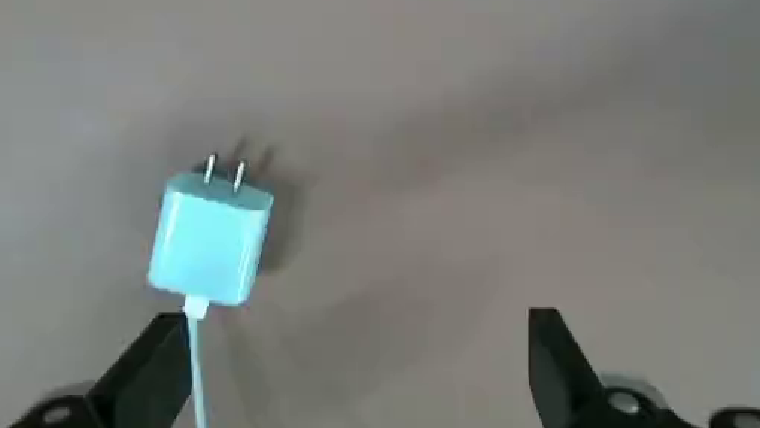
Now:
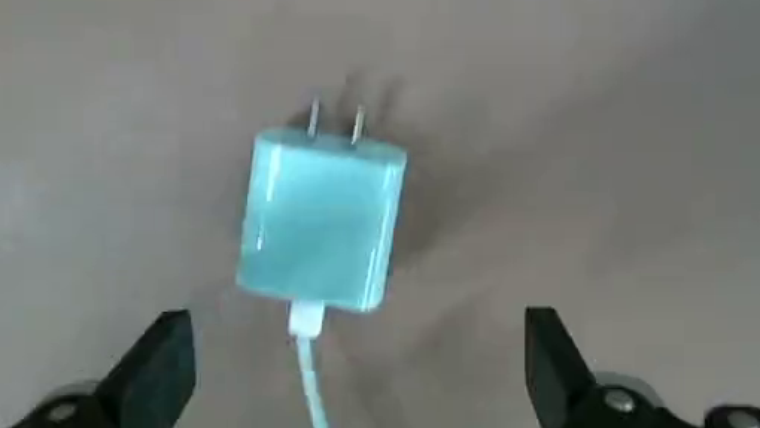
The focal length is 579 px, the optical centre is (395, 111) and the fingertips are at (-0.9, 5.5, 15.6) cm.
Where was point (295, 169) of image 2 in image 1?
[190, 211]
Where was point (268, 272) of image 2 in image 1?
[170, 275]
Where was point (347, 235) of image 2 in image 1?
[225, 256]
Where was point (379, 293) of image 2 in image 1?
[247, 293]
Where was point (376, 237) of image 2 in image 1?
[245, 258]
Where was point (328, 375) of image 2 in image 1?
[208, 345]
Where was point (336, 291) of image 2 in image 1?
[216, 292]
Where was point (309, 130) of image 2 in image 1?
[205, 178]
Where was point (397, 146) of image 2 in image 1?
[267, 192]
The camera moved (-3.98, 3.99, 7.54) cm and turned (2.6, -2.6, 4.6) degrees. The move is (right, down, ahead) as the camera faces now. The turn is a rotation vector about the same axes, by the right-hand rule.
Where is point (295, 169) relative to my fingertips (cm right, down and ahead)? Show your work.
In image 1: (190, 211)
Lens distortion: small
Corrected for the turn = (190, 211) rotated by (-2.6, 2.6, -4.6) degrees = (227, 252)
Shift in y = 252 - 169 = 83 px
Pixels from centre = 252 - 111 = 141 px
Depth = (focal length * move down - pixels from centre * move ahead) / shift = (579 * 3.99 - 141 * 7.54) / 83 = (2310.21 - 1063.14) / 83 = 1247.07 / 83 = 15.0 cm
Right of the camera = (x - centre x) * depth / focal length = (295 - 395) * 15.0 / 579 = -2.6 cm
Down from the camera = (y - centre y) * depth / focal length = (169 - 111) * 15.0 / 579 = 1.5 cm
Offset = (right, down, depth) - fingertips = (-2.6, 1.5, 15.0) - (-0.9, 5.5, 15.6) = (-1.7, -4.0, -0.6) cm
Between the fingers? no
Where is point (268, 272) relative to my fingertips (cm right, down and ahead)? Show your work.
In image 1: (170, 275)
Lens distortion: small
Corrected for the turn = (170, 275) rotated by (-2.6, 2.6, -4.6) degrees = (211, 317)
Shift in x = 211 - 268 = -57 px
Pixels from centre = 211 - 395 = -184 px
Depth = (focal length * move right - pixels from centre * move ahead) / shift = (579 * (-3.98) - (-184) * 7.54) / (-57) = (-2304.42 - (-1387.36)) / (-57) = -917.06 / (-57) = 16.1 cm
Right of the camera = (x - centre x) * depth / focal length = (268 - 395) * 16.1 / 579 = -3.5 cm
Down from the camera = (y - centre y) * depth / focal length = (272 - 111) * 16.1 / 579 = 4.5 cm
Offset = (right, down, depth) - fingertips = (-3.5, 4.5, 16.1) - (-0.9, 5.5, 15.6) = (-2.6, -1.0, 0.5) cm
Between the fingers? maybe
